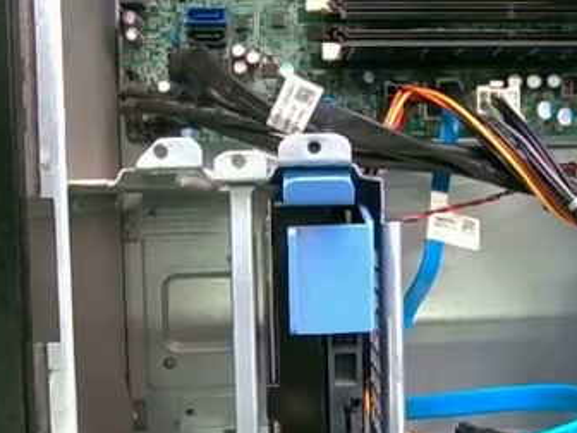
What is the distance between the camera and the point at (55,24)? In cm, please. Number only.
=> 15.2
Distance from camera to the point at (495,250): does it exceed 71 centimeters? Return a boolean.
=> false
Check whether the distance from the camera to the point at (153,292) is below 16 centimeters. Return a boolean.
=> false
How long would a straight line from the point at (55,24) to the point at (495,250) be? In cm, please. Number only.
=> 23.5
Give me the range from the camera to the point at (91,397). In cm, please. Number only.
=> 24.6
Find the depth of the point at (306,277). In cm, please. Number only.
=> 16.3
